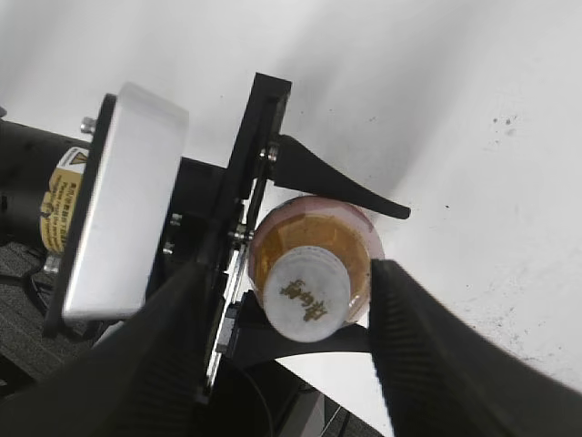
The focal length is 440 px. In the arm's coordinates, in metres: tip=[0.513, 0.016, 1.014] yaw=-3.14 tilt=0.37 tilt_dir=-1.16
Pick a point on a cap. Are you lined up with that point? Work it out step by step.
Cap: at (309, 295)
Spot straight below the gripper: (300, 269)
Gap right in the picture ~ 0.003 m
Gap up in the picture ~ -0.009 m
Picture right, in the arm's axes = (cos(yaw), sin(yaw)) = (cos(-3.14), sin(-3.14)) = (-1.000, -0.002)
Picture up, in the arm's axes = (-sin(yaw), cos(yaw)) = (0.002, -1.000)
Move = gap right * picture right + gap up * picture up = 0.003 * (-1.000, -0.002) + (-0.009) * (0.002, -1.000) = (-0.003, 0.009) m
Target = tip + move = (0.513, 0.016) + (-0.003, 0.009) = (0.510, 0.025) m
Distance to move = sqrt((-0.003)**2 + 0.009**2) = 0.009 m
Lined up (within 0.02 m)? 0.009 < 0.02, so yes
